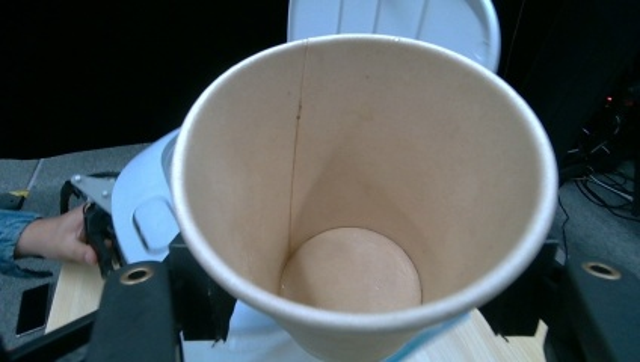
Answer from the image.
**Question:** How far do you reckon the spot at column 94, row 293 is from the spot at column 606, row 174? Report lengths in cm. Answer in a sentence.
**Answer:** Taking depth into account, the spot at column 94, row 293 and the spot at column 606, row 174 are 213.6 centimeters apart.

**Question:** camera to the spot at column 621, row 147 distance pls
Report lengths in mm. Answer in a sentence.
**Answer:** The estimated depth of the spot at column 621, row 147 from the camera is 1581 millimeters.

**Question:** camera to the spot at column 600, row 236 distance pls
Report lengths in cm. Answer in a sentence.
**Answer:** The distance from the camera to the spot at column 600, row 236 is 136.1 centimeters.

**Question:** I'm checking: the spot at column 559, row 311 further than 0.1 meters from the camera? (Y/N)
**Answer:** N

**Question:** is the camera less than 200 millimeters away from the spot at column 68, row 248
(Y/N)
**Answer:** N

